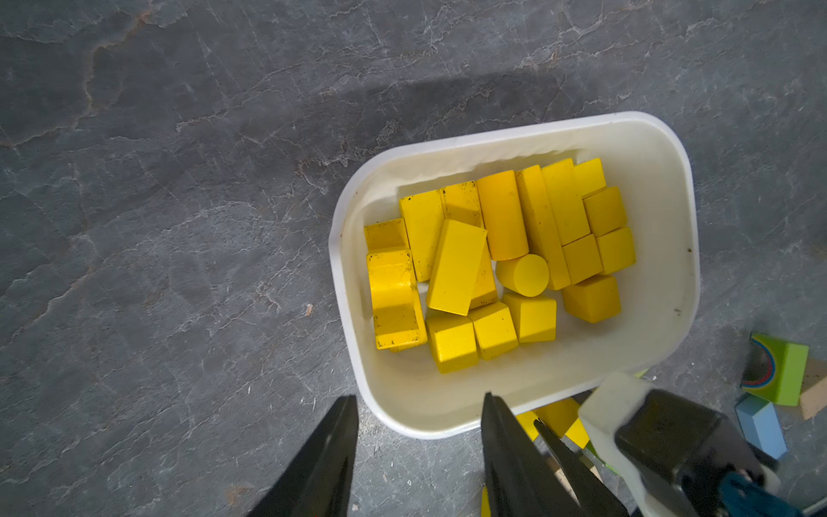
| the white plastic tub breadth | 6.4 in |
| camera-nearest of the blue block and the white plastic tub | The white plastic tub |
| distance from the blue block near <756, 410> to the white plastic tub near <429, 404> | 14.2 in |
